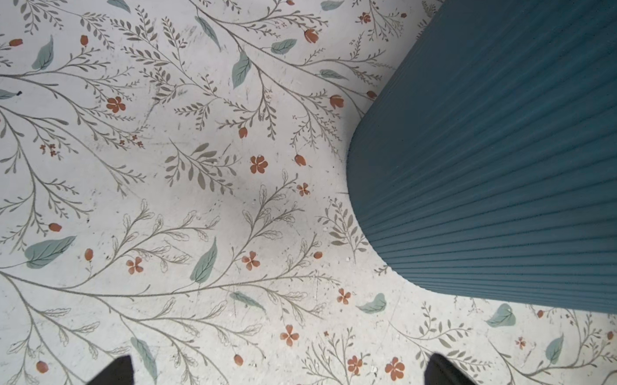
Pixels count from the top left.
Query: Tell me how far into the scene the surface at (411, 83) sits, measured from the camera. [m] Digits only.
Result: 0.196
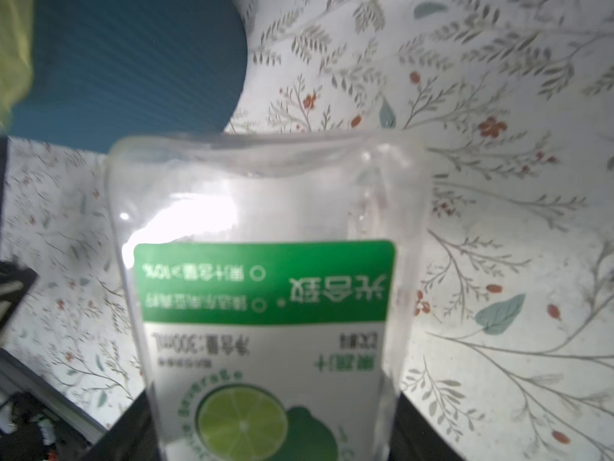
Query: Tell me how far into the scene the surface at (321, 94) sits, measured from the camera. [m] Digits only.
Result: 0.234
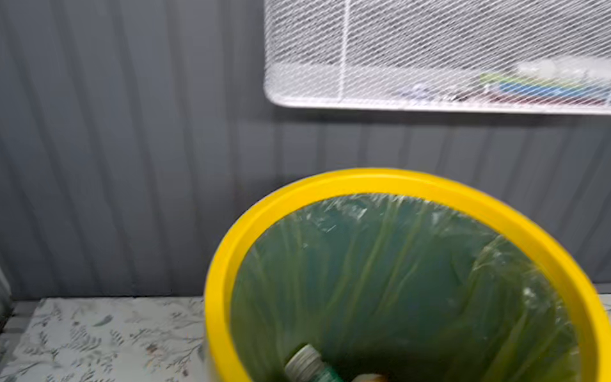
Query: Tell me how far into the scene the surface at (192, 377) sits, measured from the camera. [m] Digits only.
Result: 0.563
